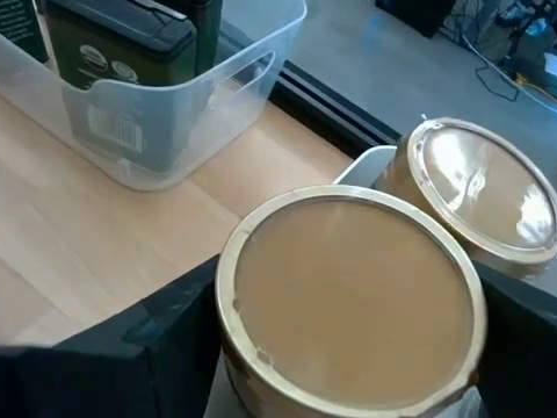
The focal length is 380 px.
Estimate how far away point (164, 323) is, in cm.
6.5
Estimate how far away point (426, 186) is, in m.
0.107
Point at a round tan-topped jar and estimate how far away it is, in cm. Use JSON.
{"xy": [351, 289], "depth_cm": 8.6}
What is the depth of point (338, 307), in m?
0.084
